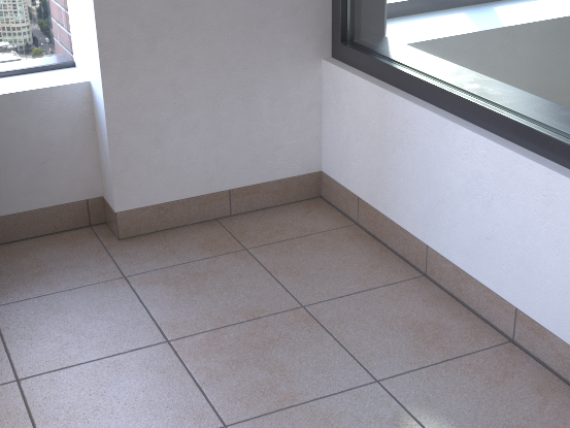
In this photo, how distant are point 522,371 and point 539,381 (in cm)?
5

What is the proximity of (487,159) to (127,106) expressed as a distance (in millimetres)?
1118

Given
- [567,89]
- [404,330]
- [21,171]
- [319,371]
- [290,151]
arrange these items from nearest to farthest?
[567,89] < [319,371] < [404,330] < [21,171] < [290,151]

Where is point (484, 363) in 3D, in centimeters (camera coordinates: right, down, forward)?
(50, 37, 230)

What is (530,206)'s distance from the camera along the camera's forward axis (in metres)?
2.22

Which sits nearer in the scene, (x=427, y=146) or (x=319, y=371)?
(x=319, y=371)

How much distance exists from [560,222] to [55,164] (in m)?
1.60

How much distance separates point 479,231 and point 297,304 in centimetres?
54

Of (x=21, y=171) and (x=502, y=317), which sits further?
(x=21, y=171)

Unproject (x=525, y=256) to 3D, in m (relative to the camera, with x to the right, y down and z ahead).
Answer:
(0.59, 0.10, 2.28)

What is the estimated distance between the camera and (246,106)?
2991 millimetres

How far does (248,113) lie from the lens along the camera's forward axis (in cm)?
300

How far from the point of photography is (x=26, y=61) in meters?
2.96

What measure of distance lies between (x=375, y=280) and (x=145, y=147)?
32.9 inches

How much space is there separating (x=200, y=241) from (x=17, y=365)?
2.67 ft

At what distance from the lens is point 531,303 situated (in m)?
2.29

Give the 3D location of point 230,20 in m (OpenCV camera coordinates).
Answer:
(-0.17, -0.60, 2.85)

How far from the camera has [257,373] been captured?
227 cm

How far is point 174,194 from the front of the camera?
2.99 meters

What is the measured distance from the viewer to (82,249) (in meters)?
2.91

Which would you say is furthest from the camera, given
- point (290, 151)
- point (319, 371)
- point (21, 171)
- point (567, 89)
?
point (290, 151)

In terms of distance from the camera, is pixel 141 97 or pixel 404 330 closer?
pixel 404 330

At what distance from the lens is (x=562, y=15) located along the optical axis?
2.09 meters
